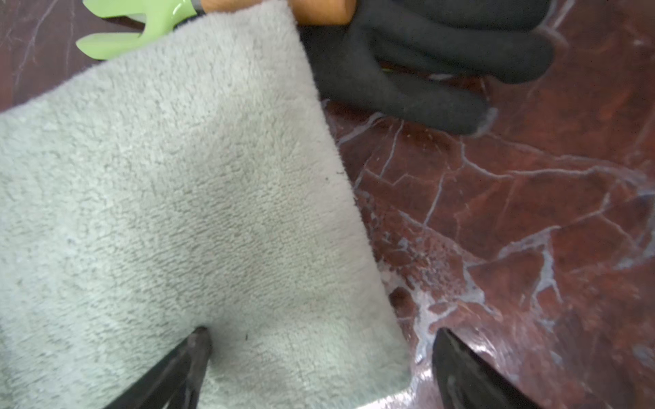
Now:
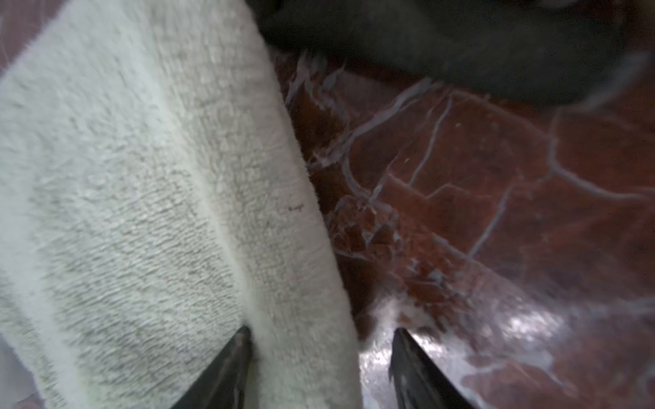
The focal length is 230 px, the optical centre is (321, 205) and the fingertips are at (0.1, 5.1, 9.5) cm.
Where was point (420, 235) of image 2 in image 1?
[390, 213]
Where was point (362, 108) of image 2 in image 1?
[345, 124]
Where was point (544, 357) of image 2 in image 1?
[479, 293]
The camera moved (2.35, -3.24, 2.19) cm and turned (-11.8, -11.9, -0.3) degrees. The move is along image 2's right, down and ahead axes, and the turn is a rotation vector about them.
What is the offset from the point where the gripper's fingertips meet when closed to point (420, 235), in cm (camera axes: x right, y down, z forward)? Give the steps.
Same point in image 1: (390, 213)
Lens distortion: small
Without the rotation = (390, 213) rotated by (11.8, 11.9, 0.3) degrees = (448, 164)
Disparity in y = 164 − 235 = -71 px
Pixels from centre = 164 − 205 = -41 px
Depth = (focal length × move down − pixels from centre × move ahead) / disparity = (230 × (-3.24) − (-41) × 2.19) / (-71) = (-745.2 − (-89.79)) / (-71) = -655.41 / (-71) = 9.2 cm
Right of the camera = (x − centre x) × depth / focal length = (420 − 321) × 9.2 / 230 = 4.0 cm
Down from the camera = (y − centre y) × depth / focal length = (235 − 205) × 9.2 / 230 = 1.2 cm
From the fingertips = (right, down, depth) − fingertips = (4.0, 1.2, 9.2) − (0.1, 5.1, 9.5) = (3.9, -3.9, -0.3) cm
Would closing now pinch that exact spot? no
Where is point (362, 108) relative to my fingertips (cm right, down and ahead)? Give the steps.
Same point in image 1: (345, 124)
Lens distortion: small
Without the rotation = (345, 124) rotated by (11.8, 11.9, 0.3) degrees = (401, 60)
Disparity in y = 60 − 108 = -48 px
Pixels from centre = 60 − 205 = -145 px
Depth = (focal length × move down − pixels from centre × move ahead) / disparity = (230 × (-3.24) − (-145) × 2.19) / (-48) = (-745.2 − (-317.55)) / (-48) = -427.65 / (-48) = 8.9 cm
Right of the camera ≈ 1.6 cm
Down from the camera ≈ -3.5 cm
From the fingertips = (right, down, depth) − fingertips = (1.6, -3.5, 8.9) − (0.1, 5.1, 9.5) = (1.5, -8.6, -0.6) cm
Would closing now pinch that exact spot? no
